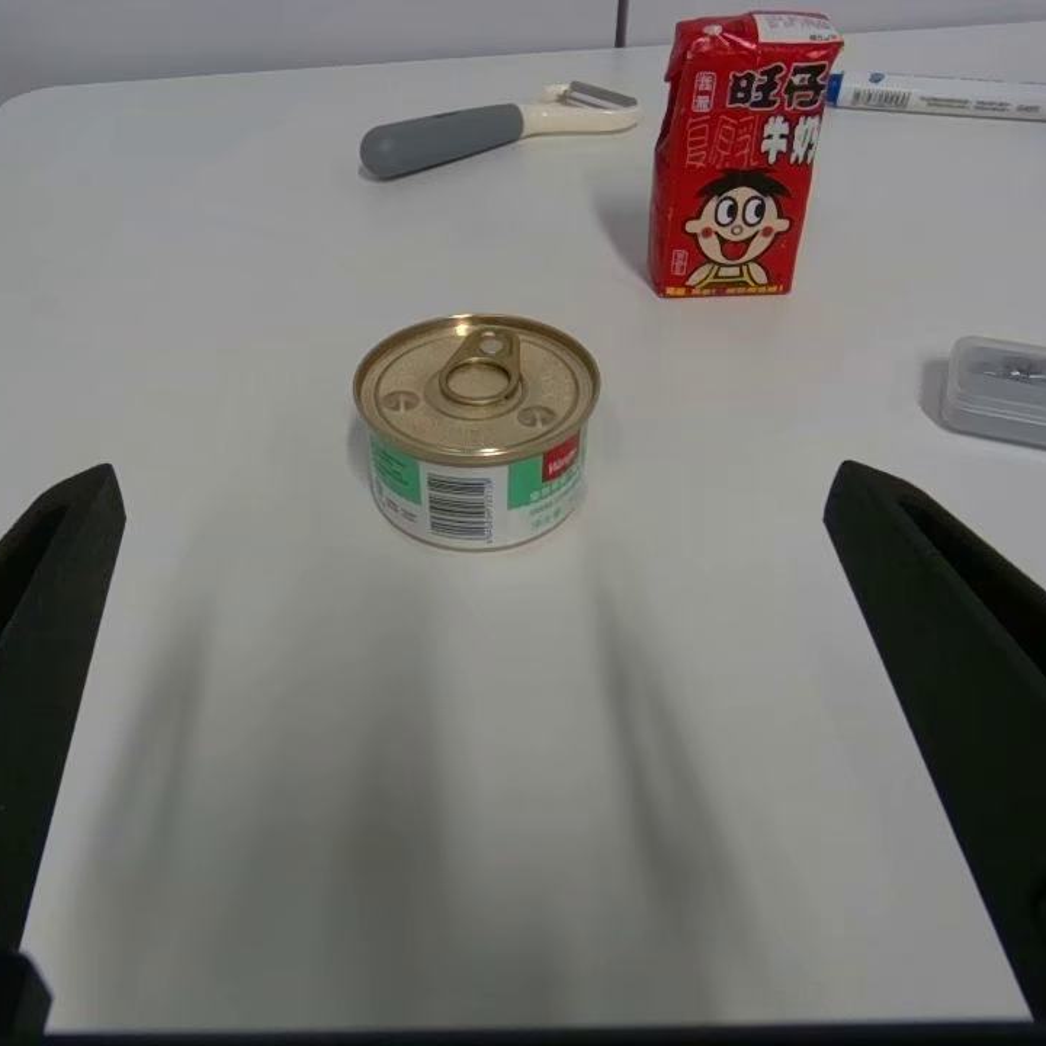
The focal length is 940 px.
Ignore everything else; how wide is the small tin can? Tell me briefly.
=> Roughly 5.8 centimeters.
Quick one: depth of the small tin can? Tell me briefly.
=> 24.0 centimeters or so.
